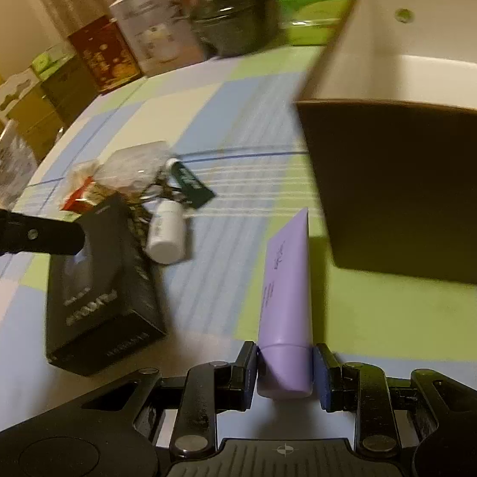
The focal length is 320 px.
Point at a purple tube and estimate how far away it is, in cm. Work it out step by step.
Location: (288, 295)
Endpoints: (261, 302), (310, 302)
Apparent size = 310 - 261 = 49 px
Physical size ~ 2.3 cm
Depth = focal length * physical size / apparent size = 320 * 2.3 / 49 = 15.0 cm
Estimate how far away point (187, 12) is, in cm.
37.4
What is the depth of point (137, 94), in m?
0.463
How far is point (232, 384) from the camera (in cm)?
9.8
